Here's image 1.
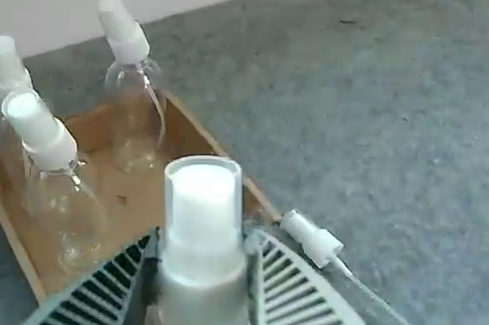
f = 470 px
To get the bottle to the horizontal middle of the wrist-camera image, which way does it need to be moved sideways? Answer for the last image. Right
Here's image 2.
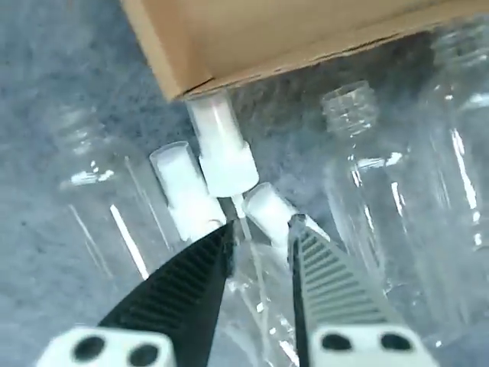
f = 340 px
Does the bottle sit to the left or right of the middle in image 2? Right
